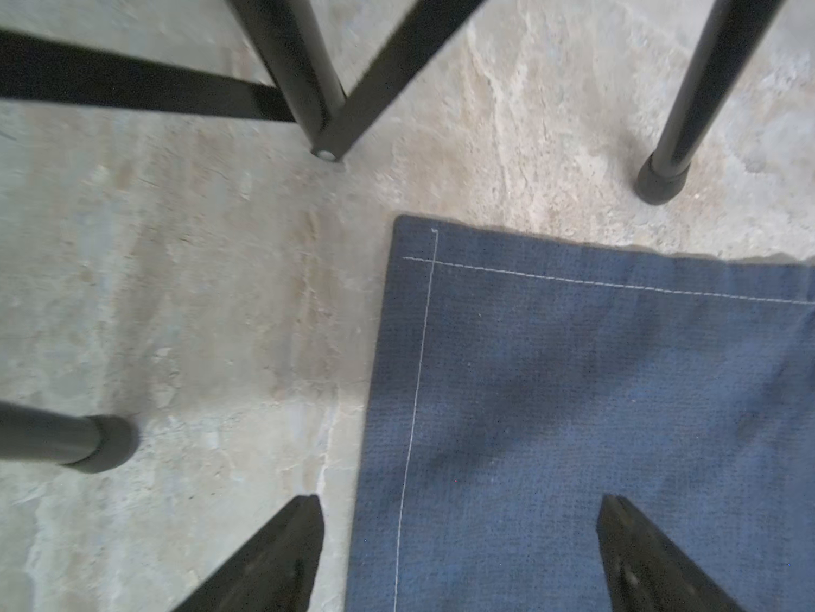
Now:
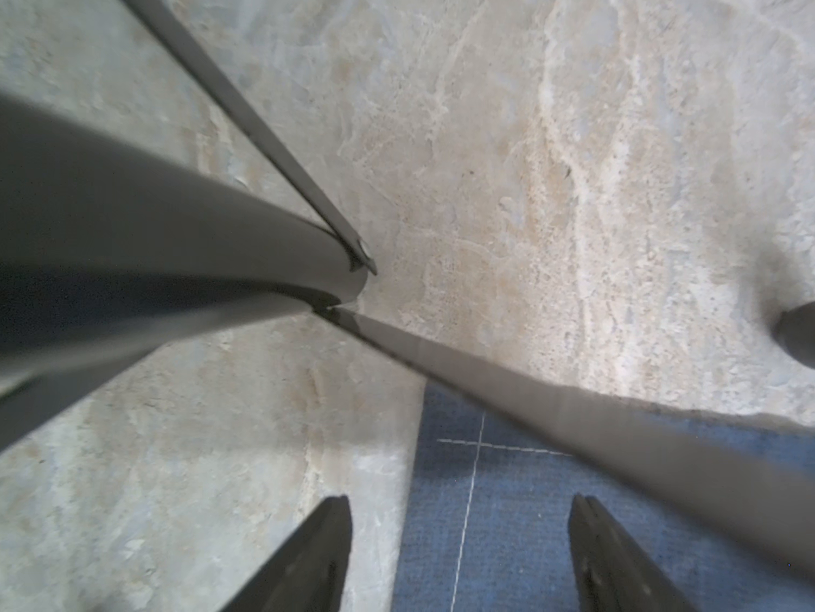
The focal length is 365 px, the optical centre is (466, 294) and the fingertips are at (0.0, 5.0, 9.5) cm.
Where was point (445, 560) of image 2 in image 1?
[411, 353]
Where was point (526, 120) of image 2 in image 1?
[459, 48]
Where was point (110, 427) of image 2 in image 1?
[151, 257]
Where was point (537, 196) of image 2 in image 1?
[468, 96]
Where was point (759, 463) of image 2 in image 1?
[633, 276]
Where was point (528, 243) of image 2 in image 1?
[464, 127]
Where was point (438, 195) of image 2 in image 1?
[401, 95]
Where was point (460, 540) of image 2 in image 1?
[421, 337]
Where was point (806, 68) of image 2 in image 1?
[635, 23]
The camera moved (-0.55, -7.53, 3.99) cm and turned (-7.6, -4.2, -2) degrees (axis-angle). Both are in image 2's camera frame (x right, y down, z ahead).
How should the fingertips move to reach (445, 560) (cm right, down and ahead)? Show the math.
Match in image 1: (411, 353)
Lens distortion: small
With the camera's turn undone = (411, 353) rotated by (7.6, 4.2, 2) degrees = (437, 302)
Parallax in y = 302 - 560 = -258 px
Pixels from centre = 302 - 294 = 8 px
Depth = (focal length * move down - pixels from centre * move ahead) / parallax = (365 * (-7.53) - 8 * 3.99) / (-258) = (-2748.45 - 31.92) / (-258) = -2780.37 / (-258) = 10.8 cm
Right of the camera: about -0.6 cm
Down from the camera: about 7.4 cm
Offset = (right, down, depth) - fingertips = (-0.6, 7.4, 10.8) - (0.0, 5.0, 9.5) = (-0.6, 2.4, 1.3) cm
Between the fingers? no
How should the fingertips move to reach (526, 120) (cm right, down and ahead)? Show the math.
Match in image 1: (459, 48)
Lens distortion: small, but non-square pixels can throw off triangulation
Depth: about 10.9 cm
Right of the camera: about 1.8 cm
Down from the camera: about -4.9 cm
Offset = (right, down, depth) - fingertips = (1.8, -4.9, 10.9) - (0.0, 5.0, 9.5) = (1.8, -9.9, 1.4) cm
Between the fingers? no
